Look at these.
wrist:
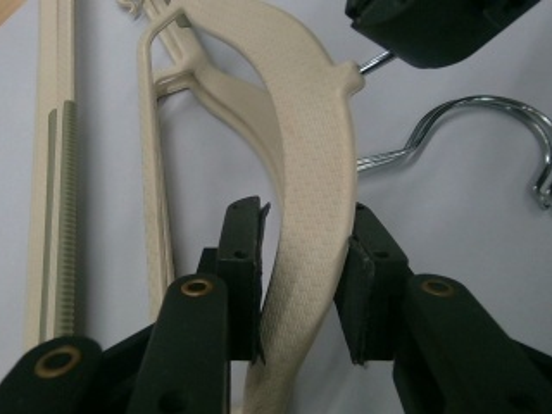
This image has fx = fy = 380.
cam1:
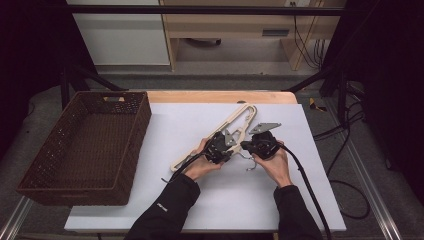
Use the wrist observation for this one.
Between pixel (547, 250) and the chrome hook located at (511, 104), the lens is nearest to pixel (547, 250).
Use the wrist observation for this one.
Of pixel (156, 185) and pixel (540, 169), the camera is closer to pixel (540, 169).
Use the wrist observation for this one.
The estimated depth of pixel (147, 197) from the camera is 0.158m.
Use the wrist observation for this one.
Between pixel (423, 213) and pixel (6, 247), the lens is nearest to pixel (423, 213).
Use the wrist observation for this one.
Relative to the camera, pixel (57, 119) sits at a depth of 0.184m.
